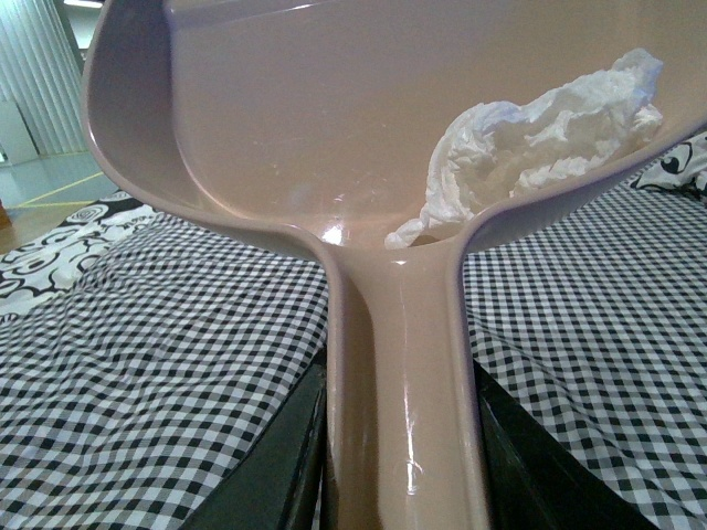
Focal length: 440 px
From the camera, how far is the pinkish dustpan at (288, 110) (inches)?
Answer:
7.7 in
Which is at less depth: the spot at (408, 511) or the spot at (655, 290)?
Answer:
The spot at (408, 511)
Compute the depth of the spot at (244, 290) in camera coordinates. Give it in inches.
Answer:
25.4 in
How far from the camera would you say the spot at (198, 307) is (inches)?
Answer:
24.3 in
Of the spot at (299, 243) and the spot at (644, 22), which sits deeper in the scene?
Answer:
The spot at (644, 22)
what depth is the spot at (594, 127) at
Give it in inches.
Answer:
4.5 in
